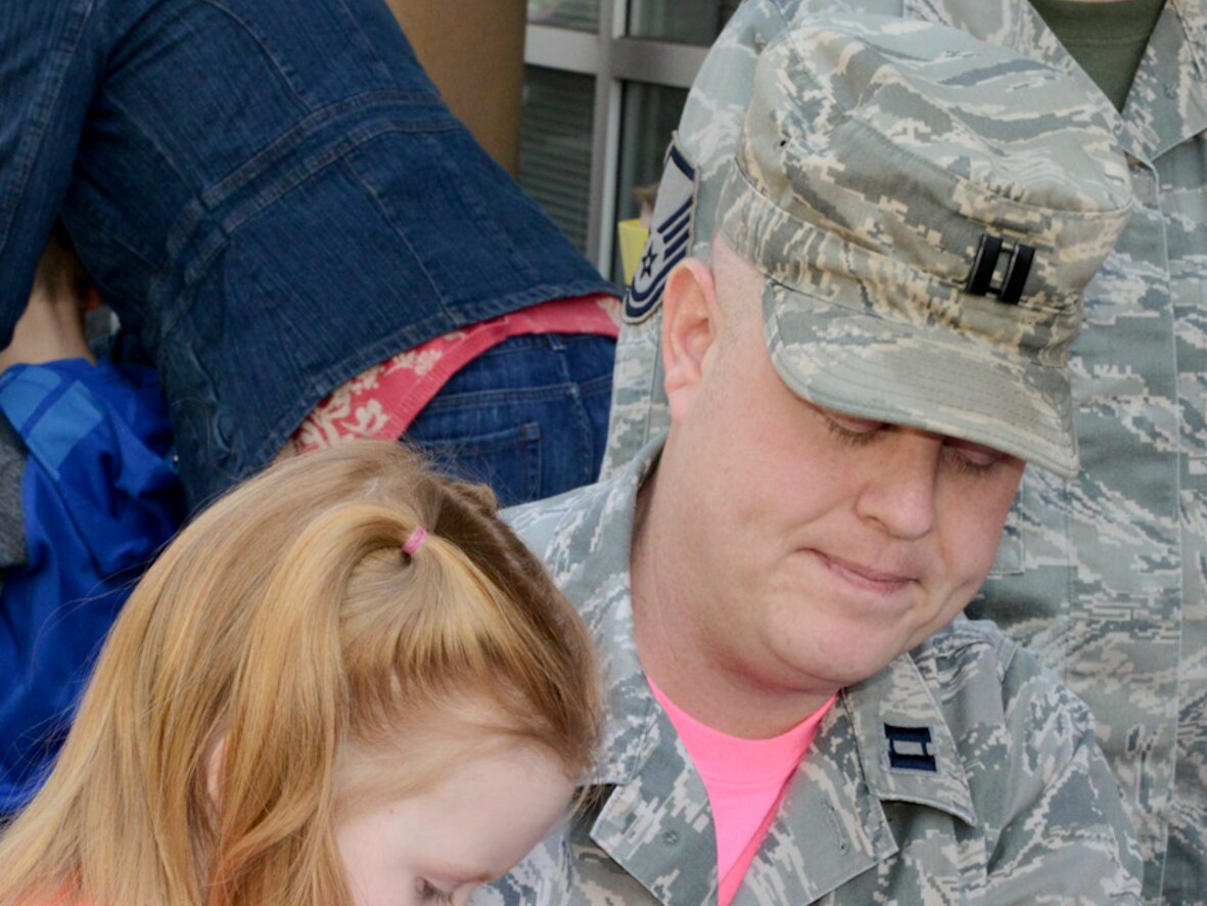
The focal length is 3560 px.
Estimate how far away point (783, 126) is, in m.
1.506
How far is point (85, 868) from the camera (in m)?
1.333
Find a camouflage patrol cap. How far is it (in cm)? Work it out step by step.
Pixel: (925, 225)
Edges: (831, 20), (1064, 474)
Span in the image = √((1064 − 831)² + (474 − 20)²) = 510 px
True span ≈ 21.4 cm
Depth = focal length × true span ÷ span in the image = 3560 × 21.4 ÷ 510 = 149.4 cm
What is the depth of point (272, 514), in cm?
137.5
